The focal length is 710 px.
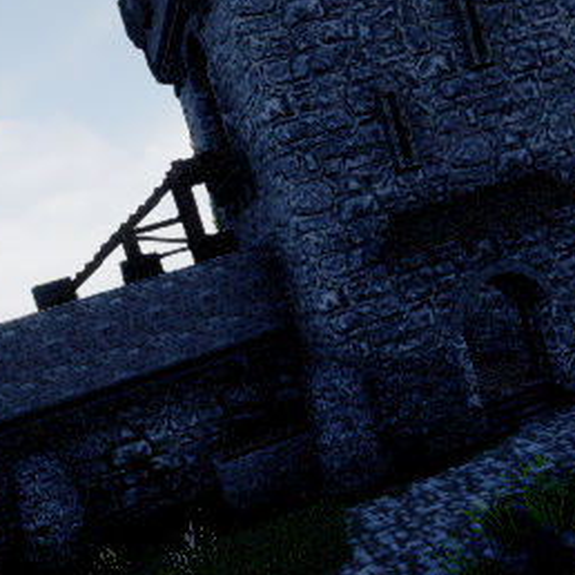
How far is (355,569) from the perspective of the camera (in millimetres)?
12785

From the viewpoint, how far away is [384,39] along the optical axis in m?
19.3

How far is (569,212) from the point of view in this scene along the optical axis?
20435 mm

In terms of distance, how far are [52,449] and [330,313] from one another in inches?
349

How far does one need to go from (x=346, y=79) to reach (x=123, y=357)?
9.54 m

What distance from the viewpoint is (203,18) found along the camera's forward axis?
20991 mm

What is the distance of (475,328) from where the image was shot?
27.7 metres

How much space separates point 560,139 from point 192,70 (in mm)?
11652

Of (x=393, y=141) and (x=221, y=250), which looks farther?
(x=221, y=250)

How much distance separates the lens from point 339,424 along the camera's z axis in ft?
58.8

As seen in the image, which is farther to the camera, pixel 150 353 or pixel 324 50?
pixel 150 353

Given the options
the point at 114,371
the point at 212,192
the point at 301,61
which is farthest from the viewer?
the point at 212,192

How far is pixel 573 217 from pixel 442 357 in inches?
220

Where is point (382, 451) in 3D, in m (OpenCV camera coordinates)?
(2.45, 4.28, 17.97)

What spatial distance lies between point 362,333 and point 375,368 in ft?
3.30

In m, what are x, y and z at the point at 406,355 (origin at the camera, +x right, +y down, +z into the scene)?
(3.19, 1.90, 18.95)

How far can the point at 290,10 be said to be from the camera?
61.4ft

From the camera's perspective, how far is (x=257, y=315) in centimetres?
2115

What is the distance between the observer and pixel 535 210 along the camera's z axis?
19.4 m

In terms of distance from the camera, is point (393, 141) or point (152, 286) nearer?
point (393, 141)

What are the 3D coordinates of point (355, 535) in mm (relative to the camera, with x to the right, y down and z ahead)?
(1407, 5162, 14148)

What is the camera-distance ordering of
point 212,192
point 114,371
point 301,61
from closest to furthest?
1. point 301,61
2. point 114,371
3. point 212,192

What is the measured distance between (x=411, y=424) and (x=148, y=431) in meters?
7.69
